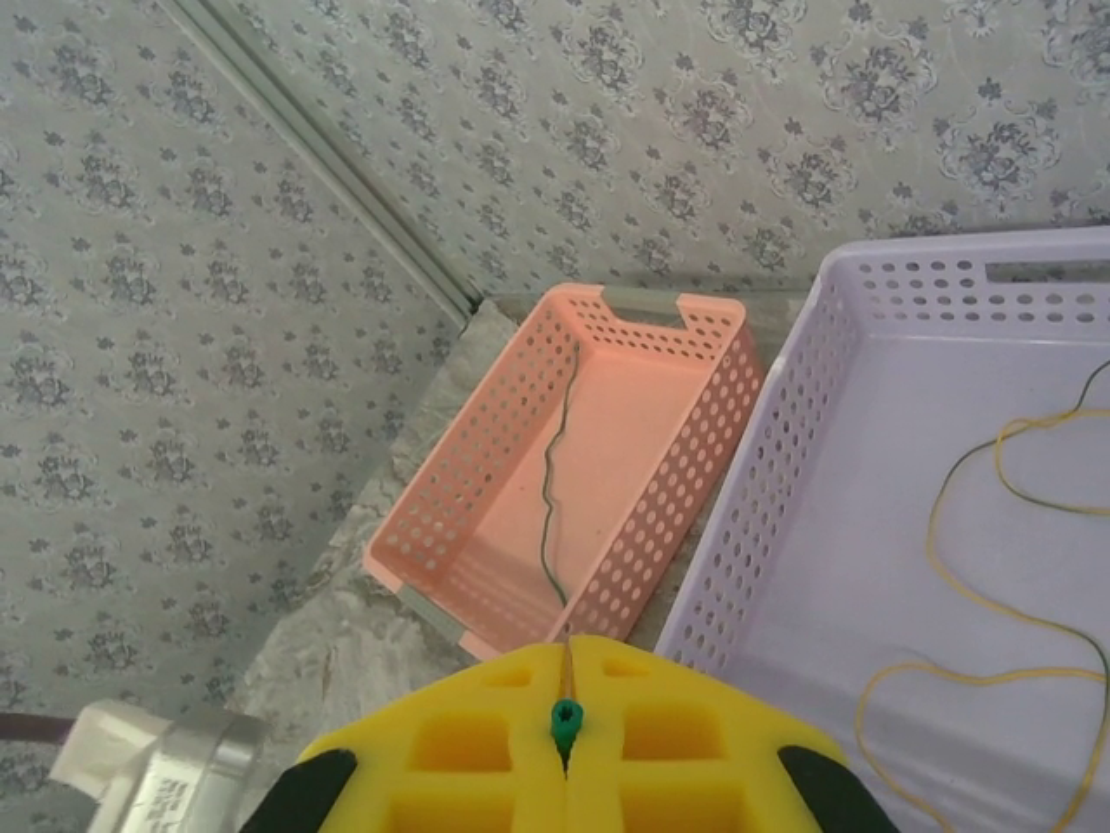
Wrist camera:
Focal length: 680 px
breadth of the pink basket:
11.7 in.
